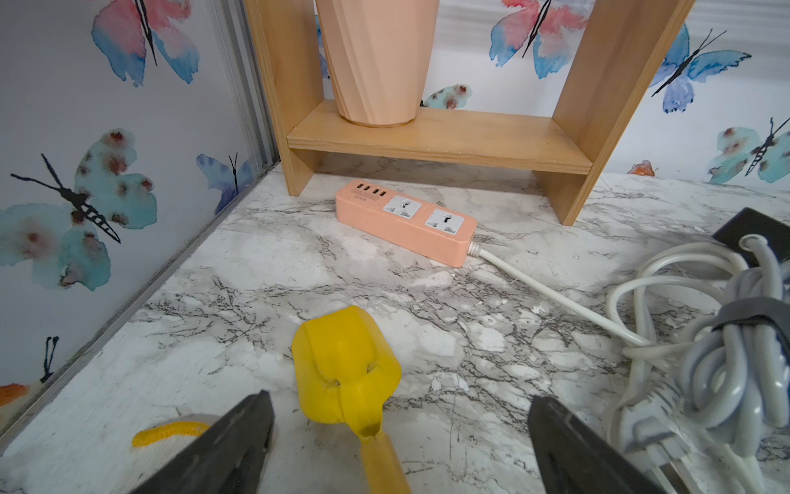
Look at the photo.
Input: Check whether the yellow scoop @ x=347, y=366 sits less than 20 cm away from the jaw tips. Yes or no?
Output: yes
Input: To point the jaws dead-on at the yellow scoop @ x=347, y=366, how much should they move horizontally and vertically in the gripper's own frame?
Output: 3.3 cm left, then 5.4 cm down
